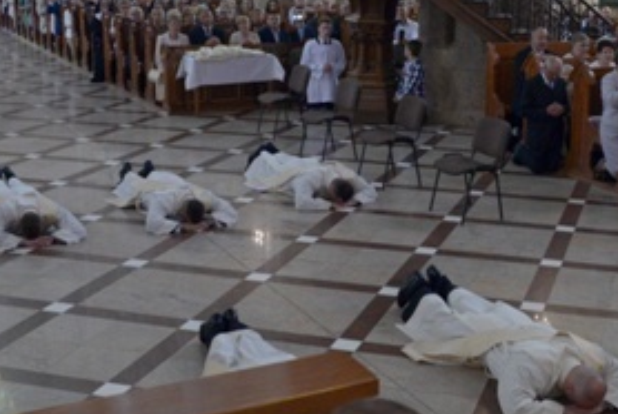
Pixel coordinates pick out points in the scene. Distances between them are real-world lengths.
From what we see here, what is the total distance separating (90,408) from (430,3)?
11032 mm

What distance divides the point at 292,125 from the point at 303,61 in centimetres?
110

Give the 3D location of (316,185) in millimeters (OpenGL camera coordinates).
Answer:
(83, 197, -9189)

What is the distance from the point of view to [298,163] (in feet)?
31.4

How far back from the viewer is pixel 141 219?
8.81 metres

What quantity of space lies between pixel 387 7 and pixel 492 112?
8.60 ft

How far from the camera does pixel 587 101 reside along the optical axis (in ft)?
33.1

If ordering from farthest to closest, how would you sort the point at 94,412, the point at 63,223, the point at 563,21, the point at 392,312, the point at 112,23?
the point at 112,23
the point at 563,21
the point at 63,223
the point at 392,312
the point at 94,412

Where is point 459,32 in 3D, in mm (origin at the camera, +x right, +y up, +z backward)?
(1996, 2323, -12957)

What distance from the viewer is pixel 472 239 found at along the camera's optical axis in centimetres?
810

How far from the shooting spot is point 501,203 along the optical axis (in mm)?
9026

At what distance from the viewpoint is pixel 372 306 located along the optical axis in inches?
261

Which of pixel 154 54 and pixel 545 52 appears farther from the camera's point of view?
pixel 154 54

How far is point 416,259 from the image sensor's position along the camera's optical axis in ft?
25.0

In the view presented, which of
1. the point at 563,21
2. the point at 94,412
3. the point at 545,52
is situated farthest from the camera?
the point at 563,21

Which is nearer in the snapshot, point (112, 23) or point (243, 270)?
point (243, 270)

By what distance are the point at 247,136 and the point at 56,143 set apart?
7.28ft

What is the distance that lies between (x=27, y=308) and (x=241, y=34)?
8.00m

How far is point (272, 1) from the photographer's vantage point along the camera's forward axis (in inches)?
655

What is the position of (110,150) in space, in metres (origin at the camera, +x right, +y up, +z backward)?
(-2.23, 0.65, -11.62)

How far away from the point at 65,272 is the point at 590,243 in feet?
13.4

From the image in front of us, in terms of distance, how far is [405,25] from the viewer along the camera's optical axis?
1663 centimetres
